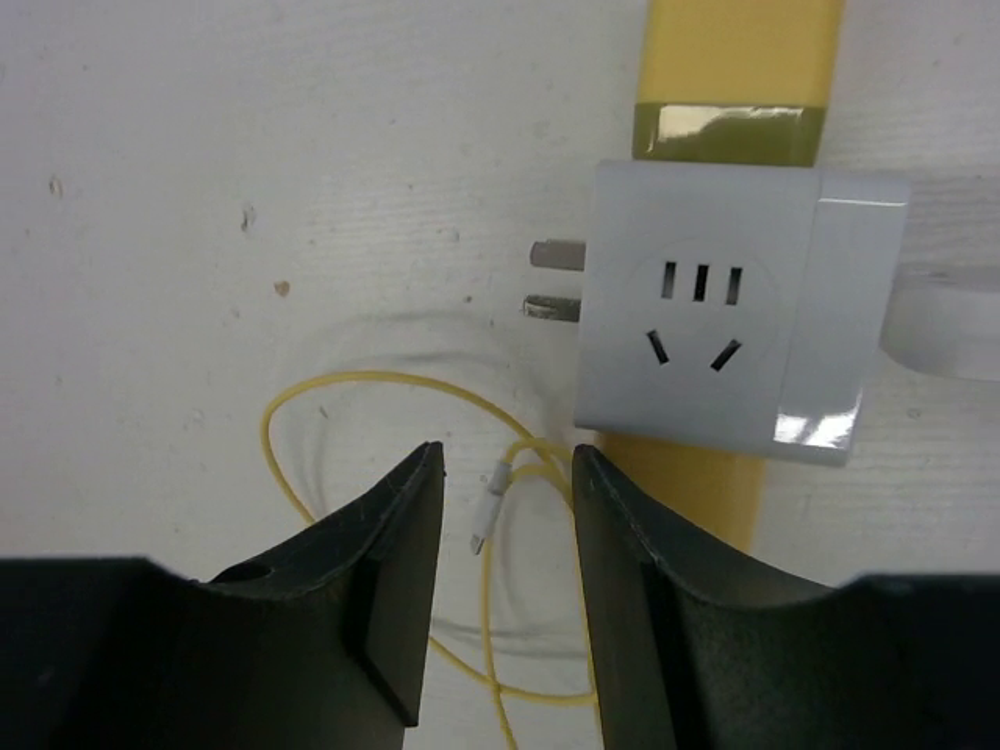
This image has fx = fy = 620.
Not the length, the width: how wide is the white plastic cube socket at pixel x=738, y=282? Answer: 0.06 m
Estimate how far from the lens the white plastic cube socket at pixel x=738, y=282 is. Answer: 0.12 m
